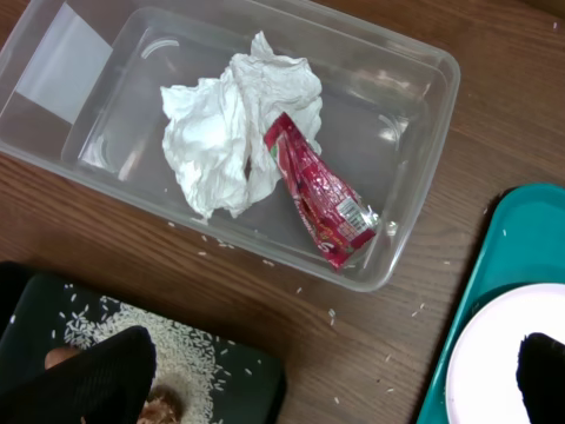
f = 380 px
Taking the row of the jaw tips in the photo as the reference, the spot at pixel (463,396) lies below it.
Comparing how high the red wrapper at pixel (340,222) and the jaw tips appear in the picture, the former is higher.
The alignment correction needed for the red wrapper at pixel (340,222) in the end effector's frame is 0.002 meters right and 0.086 meters down.
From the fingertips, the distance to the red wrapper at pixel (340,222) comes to 0.250 meters.
